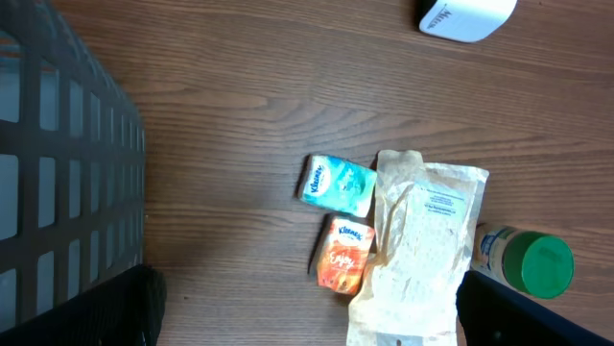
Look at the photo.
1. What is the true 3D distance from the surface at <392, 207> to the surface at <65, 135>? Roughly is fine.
It's about 286 mm.
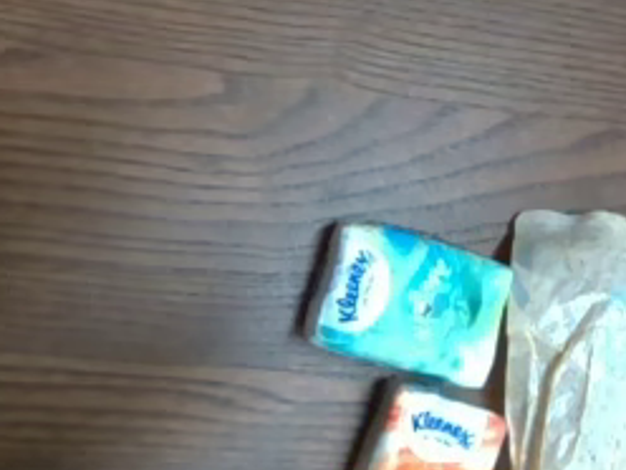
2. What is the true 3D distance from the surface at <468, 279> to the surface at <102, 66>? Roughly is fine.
It's about 171 mm.
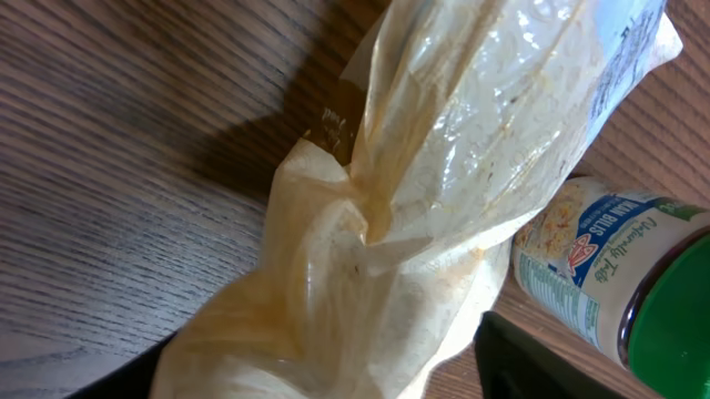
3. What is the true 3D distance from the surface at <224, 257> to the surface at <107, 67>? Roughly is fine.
It's about 72 mm.
